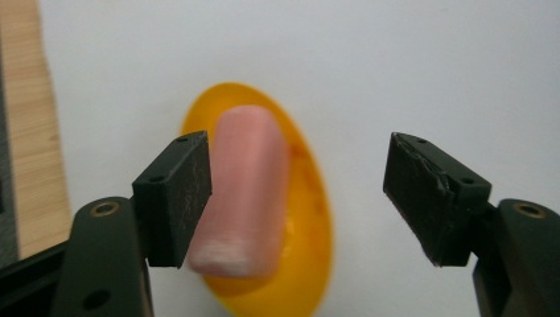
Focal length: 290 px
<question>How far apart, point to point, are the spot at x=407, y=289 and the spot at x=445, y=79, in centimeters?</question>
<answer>~18.2 cm.</answer>
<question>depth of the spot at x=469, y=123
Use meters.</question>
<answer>~0.239 m.</answer>
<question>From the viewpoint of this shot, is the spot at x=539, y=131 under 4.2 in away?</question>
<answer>Nope.</answer>
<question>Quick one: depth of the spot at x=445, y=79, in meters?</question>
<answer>~0.254 m.</answer>
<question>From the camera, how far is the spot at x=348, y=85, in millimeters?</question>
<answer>~239 mm.</answer>
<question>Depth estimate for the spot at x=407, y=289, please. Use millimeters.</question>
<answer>~184 mm.</answer>
